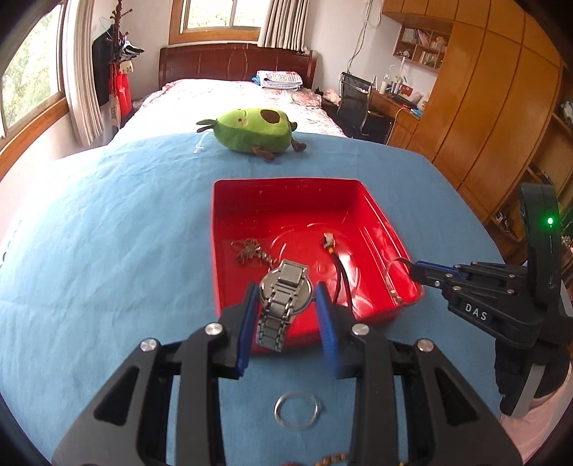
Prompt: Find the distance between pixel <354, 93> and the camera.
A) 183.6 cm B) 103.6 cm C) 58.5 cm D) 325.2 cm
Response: A)

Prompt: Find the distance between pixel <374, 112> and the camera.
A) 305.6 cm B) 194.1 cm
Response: B)

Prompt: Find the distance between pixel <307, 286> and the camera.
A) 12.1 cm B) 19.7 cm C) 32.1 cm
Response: A)

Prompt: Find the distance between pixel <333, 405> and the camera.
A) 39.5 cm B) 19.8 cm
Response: B)

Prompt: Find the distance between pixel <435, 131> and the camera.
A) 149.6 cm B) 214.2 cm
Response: A)

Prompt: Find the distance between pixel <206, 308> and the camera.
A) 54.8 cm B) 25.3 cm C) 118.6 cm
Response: B)

